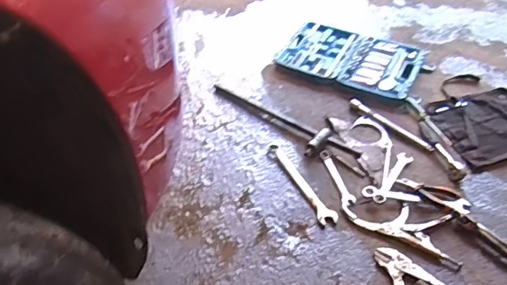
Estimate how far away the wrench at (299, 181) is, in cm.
107.8
